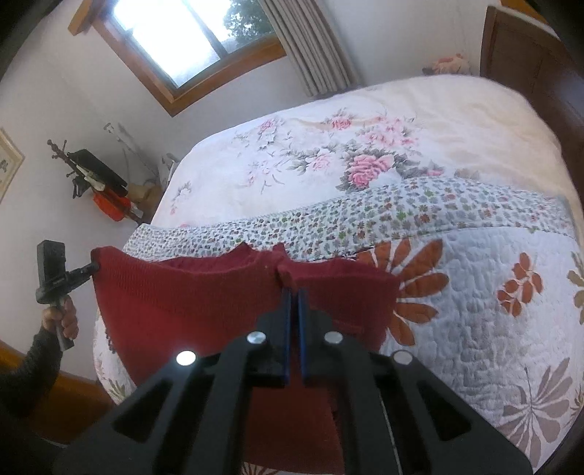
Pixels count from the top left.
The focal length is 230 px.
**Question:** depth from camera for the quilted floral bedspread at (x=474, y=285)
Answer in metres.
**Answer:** 0.211 metres from the camera.

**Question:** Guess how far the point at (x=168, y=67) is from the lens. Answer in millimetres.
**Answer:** That's 1506 millimetres.

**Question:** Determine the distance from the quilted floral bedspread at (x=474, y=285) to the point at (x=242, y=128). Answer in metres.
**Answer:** About 1.329 metres.

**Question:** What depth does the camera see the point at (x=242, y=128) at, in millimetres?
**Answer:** Somewhere near 1190 millimetres.

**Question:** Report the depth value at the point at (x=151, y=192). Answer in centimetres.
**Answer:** Looks like 244.4 centimetres.

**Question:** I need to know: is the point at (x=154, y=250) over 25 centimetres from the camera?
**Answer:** yes

